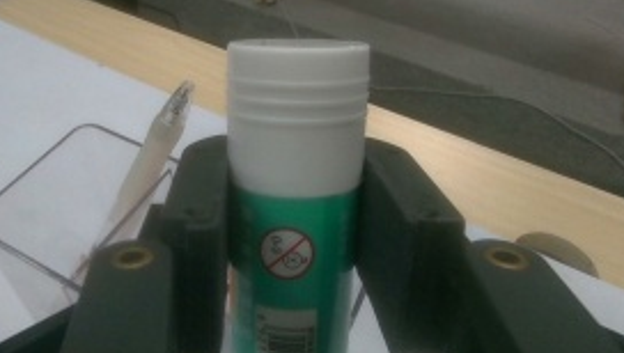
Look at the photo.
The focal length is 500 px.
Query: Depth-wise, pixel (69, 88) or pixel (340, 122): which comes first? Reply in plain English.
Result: Pixel (340, 122) is nearer the lens.
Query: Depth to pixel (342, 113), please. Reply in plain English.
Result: Approximately 7.5cm.
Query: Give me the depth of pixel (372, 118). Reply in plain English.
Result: Depth: 40.7cm.
